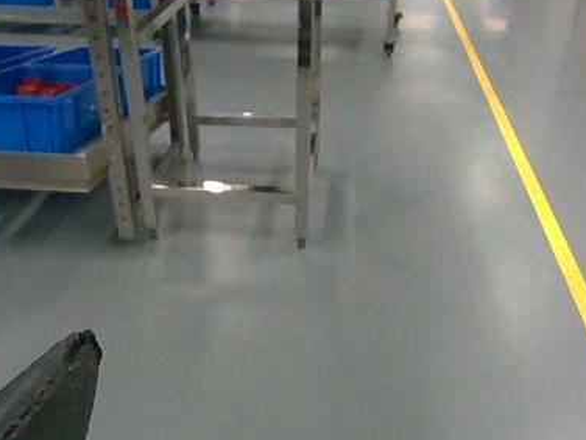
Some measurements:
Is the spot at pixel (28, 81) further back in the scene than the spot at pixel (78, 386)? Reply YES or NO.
YES

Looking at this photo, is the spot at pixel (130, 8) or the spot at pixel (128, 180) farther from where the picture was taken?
the spot at pixel (128, 180)

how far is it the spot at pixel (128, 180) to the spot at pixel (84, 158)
0.22m

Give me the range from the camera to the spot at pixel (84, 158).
1.64m

